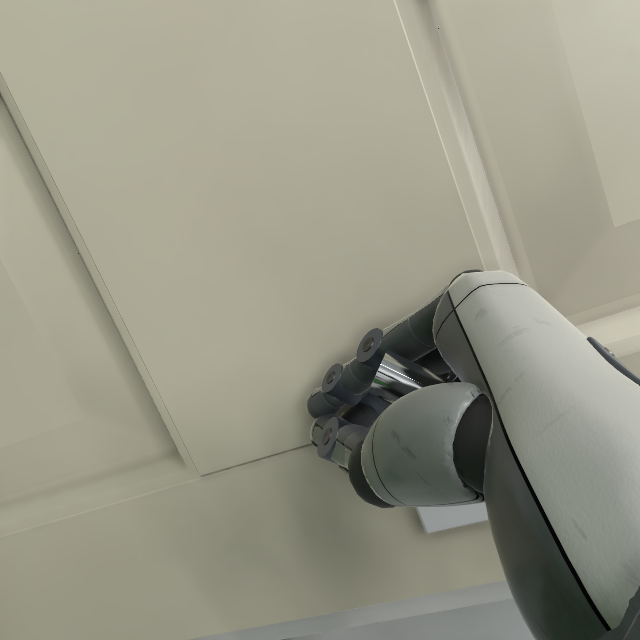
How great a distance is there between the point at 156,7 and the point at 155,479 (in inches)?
9.45

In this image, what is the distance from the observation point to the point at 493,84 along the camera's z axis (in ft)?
0.590

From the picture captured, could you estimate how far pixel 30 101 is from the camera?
8.03 inches

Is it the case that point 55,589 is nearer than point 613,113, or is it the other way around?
point 613,113

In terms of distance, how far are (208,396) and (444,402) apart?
0.517 ft

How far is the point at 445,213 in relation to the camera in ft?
0.609

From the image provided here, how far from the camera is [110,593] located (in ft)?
0.891

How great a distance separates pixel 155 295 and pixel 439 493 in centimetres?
17.2

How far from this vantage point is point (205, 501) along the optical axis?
24.2 centimetres

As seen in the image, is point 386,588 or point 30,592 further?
point 30,592

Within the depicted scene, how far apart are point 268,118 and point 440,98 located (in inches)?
2.93

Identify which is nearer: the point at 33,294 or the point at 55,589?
the point at 33,294

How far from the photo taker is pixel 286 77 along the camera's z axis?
0.183m

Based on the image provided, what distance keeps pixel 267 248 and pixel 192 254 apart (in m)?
0.039

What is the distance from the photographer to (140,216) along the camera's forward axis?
0.209 m

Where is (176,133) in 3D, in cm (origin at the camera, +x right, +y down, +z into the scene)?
(-6.7, -8.7, 19.6)

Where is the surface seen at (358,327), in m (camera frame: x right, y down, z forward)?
(0.019, 0.004, 0.204)

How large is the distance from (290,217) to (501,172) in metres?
0.097

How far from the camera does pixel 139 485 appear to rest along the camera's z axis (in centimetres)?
25.0

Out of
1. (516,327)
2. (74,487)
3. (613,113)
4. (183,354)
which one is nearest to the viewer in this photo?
(516,327)

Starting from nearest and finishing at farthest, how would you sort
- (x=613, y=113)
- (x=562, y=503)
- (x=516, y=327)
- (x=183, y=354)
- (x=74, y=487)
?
(x=562, y=503) < (x=516, y=327) < (x=613, y=113) < (x=183, y=354) < (x=74, y=487)

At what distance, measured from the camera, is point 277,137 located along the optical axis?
189 millimetres

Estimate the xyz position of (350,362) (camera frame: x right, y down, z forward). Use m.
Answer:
(0.013, 0.017, 0.174)
